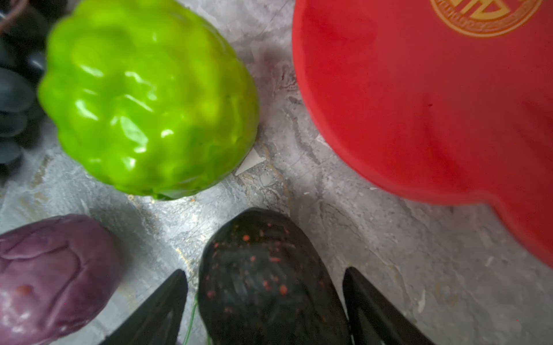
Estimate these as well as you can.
- The gold emblem at pixel column 479, row 18 doesn't move. Which direction in the frame, up or down, does the red petalled fruit bowl at pixel column 425, row 80 have to travel to reach it?
= up
- Keeping the gripper fixed, does the gold emblem at pixel column 479, row 18 need to slide rightward to come in line with it? Reply YES or NO.
= NO
- Quick check: is the hand left or right of the red petalled fruit bowl at pixel column 425, row 80 in the frame?
= left
